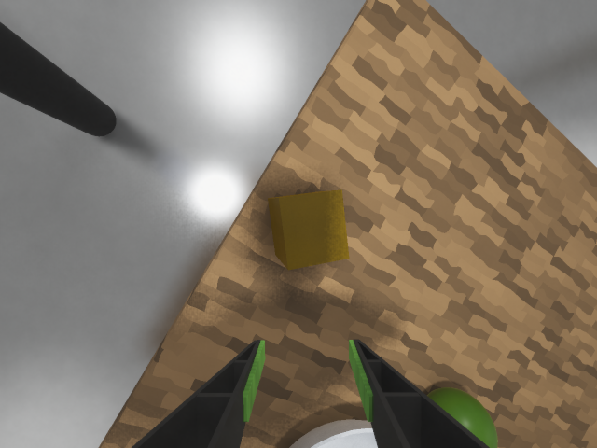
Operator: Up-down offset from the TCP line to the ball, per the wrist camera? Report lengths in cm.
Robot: down by 9.6 cm
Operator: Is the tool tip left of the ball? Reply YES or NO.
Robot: YES
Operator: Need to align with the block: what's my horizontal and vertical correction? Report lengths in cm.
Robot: right by 0.2 cm and up by 4.9 cm
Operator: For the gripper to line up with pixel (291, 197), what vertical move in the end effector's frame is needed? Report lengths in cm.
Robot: up by 6.7 cm
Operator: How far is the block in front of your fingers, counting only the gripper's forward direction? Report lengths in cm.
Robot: 4.9 cm
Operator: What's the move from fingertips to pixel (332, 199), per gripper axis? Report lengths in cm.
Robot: right by 1.6 cm, up by 6.6 cm and forward by 5.3 cm
